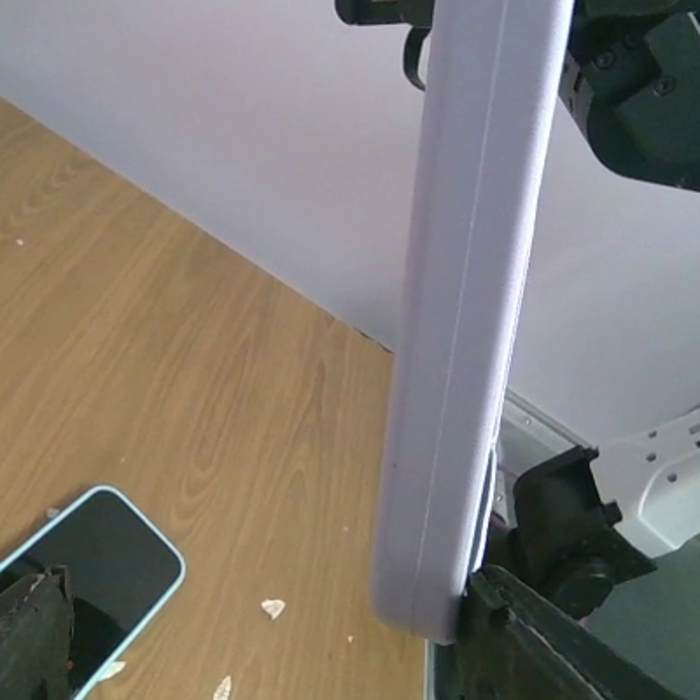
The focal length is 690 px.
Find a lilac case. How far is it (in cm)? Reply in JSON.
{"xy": [504, 0], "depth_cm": 6.7}
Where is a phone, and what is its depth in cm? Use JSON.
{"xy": [123, 566], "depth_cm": 38.0}
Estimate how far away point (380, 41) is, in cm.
58.3
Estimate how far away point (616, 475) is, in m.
0.430
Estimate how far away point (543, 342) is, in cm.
73.5
